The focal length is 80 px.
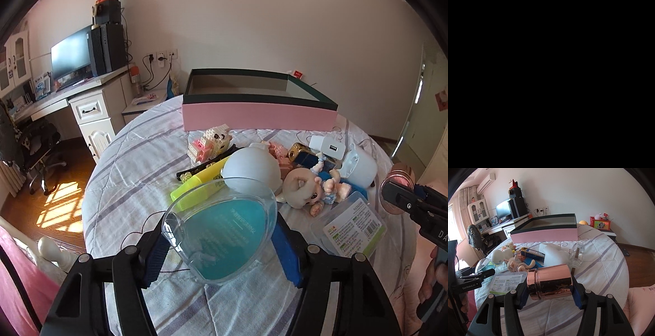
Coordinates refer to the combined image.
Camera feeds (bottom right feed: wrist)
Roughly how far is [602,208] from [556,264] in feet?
4.778

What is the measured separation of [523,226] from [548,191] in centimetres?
115.2

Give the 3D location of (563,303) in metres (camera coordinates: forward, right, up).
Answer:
(0.112, 0.022, -0.077)

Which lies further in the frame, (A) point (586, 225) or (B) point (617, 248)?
(A) point (586, 225)

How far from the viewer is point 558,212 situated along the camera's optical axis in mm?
1252

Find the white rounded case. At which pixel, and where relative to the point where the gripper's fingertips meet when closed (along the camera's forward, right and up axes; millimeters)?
(555,255), offset (18, 9, 38)

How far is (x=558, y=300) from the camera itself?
0.120 metres

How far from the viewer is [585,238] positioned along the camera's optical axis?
0.261m

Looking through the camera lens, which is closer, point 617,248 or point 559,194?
point 617,248

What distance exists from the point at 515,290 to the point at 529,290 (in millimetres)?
17

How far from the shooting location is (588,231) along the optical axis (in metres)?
0.297

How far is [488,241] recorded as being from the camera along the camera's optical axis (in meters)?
1.397

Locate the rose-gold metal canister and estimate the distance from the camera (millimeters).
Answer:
(549,282), 86 millimeters

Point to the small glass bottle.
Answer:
(577,254)

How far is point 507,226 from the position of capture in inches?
42.39

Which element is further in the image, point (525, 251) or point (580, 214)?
point (580, 214)

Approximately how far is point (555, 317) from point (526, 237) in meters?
0.287

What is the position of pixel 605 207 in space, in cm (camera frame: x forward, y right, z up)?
(92.2, 94.9, 83.1)

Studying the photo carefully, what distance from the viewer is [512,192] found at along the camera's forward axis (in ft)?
3.010

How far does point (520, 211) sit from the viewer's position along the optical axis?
1154 mm
